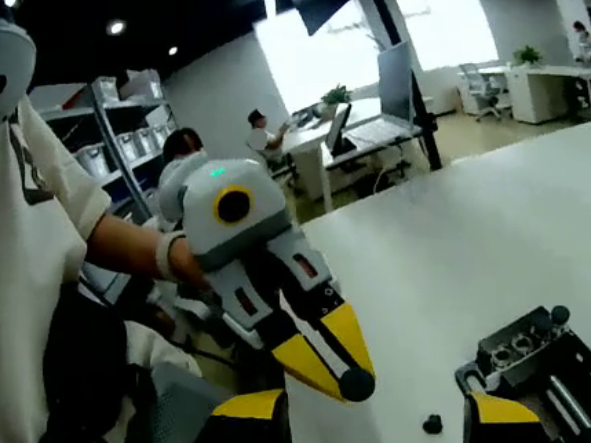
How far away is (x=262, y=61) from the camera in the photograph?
150.85 inches

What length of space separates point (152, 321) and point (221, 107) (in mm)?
3448

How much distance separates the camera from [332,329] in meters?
0.158

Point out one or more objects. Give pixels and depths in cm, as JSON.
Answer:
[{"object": "vise", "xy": [544, 365], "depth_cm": 15.0}, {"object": "loose stopper", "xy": [433, 425], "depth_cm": 18.7}]

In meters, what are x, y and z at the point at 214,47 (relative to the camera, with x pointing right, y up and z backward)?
(-1.375, 2.627, -3.762)

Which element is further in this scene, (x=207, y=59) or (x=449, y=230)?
(x=207, y=59)

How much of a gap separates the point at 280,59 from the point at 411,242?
4.148 meters

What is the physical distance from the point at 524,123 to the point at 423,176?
369.2 centimetres

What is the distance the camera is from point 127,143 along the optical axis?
2169 mm

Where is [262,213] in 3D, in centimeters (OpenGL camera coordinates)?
(-2.3, 0.5, -20.3)

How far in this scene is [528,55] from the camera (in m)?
2.542

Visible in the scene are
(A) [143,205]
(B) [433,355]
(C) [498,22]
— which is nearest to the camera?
(B) [433,355]

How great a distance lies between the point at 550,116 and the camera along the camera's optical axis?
99.83 inches

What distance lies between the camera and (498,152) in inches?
24.99

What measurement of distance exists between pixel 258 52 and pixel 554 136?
4116 mm

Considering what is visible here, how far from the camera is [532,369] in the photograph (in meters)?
0.154

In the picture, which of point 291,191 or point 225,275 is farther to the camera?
point 291,191

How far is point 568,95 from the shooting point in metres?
2.344
